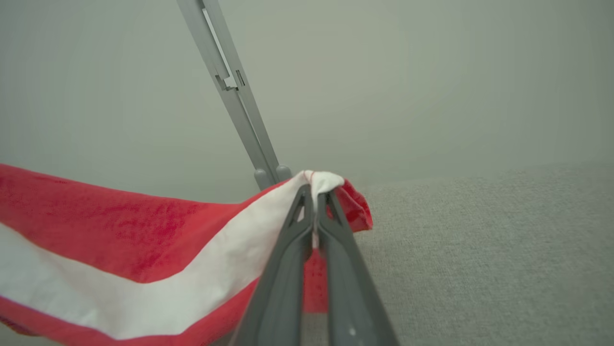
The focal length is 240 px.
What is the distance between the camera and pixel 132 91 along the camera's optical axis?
22.39 inches

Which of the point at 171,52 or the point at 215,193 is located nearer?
the point at 171,52

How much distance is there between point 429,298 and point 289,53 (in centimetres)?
48.1

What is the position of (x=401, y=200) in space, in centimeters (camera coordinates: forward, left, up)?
(28.0, -11.2, -3.3)

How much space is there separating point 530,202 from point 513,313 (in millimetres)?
129

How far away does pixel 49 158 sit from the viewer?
0.719m

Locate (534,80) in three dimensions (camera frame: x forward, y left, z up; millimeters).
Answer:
(470, -474, 191)

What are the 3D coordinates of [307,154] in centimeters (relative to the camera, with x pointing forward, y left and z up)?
(62.9, -0.2, 4.7)

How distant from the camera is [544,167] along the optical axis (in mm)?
274

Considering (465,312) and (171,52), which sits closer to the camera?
(465,312)

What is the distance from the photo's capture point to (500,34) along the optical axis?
0.432 m

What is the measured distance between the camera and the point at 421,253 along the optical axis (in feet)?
0.694

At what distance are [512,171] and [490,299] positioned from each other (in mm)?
184

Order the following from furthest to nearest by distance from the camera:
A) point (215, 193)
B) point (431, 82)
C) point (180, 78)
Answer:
point (215, 193) > point (180, 78) > point (431, 82)

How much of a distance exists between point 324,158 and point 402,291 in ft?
1.517

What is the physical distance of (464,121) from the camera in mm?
535

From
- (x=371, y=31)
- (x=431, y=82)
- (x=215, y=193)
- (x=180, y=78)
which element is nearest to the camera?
(x=371, y=31)

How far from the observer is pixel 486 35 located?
435 millimetres

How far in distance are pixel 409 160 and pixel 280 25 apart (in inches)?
17.11

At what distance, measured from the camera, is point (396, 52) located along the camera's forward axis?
0.468 m

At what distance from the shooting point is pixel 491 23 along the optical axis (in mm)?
423

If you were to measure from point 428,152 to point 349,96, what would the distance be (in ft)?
0.814

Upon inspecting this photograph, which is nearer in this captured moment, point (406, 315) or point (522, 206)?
point (406, 315)
